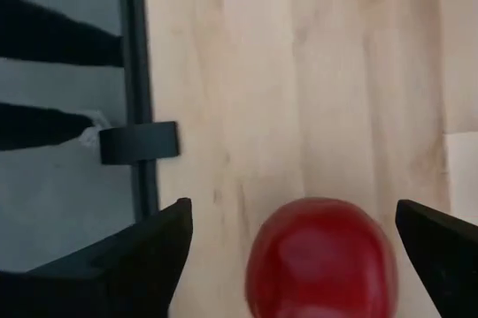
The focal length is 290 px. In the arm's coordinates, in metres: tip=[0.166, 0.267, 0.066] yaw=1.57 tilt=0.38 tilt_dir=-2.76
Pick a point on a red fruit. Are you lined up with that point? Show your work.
Red fruit: pixel (320, 257)
Spot straight below the gripper: (306, 188)
Offset right in the image ~ 0.008 m
Offset up in the image ~ -0.025 m
Image right, in the arm's axes = (cos(yaw), sin(yaw)) = (cos(1.57), sin(1.57)) = (0.001, 1.000)
Image up, in the arm's axes = (-sin(yaw), cos(yaw)) = (-1.000, 0.001)
Move = offset right * image right + offset up * image up = 0.008 * (0.001, 1.000) + (-0.025) * (-1.000, 0.001) = (0.025, 0.008) m
Goal = tip + move = (0.166, 0.267) + (0.025, 0.008) = (0.191, 0.275) m
Distance to move = sqrt(0.025**2 + 0.008**2) = 0.026 m
Lined up (within 0.02 m)? 0.026 >= 0.02, so no
